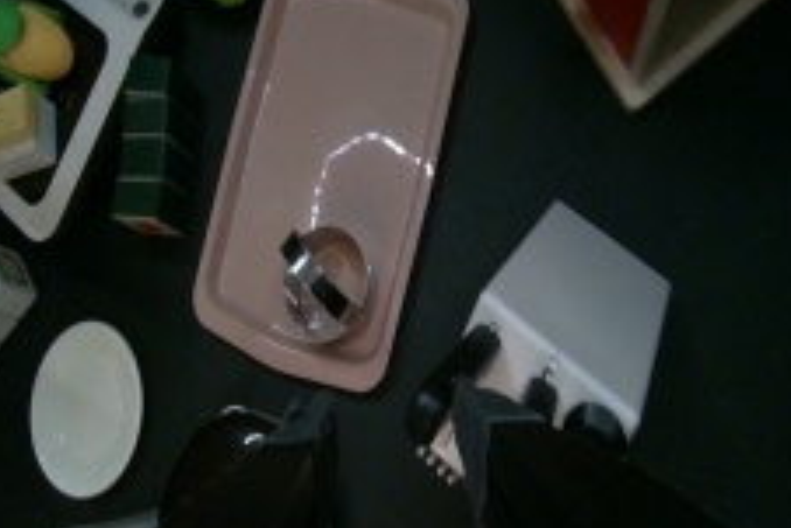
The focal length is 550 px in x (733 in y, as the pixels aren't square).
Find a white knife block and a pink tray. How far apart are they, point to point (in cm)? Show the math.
White knife block: pixel (575, 319), depth ≈ 22.5 cm
Pink tray: pixel (327, 131), depth ≈ 38.5 cm
Difference in the image plane ≈ 15.5 cm
Depth difference = 38.5 - 22.5 = 16.0 cm
Distance = sqrt(difference in the image plane^2 + depth difference^2) = sqrt(15.5^2 + 16.0^2) = 22.3 cm
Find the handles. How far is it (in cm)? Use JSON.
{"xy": [432, 403], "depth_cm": 17.2}
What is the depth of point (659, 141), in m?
0.338
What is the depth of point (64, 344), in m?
0.435
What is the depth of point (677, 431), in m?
0.319
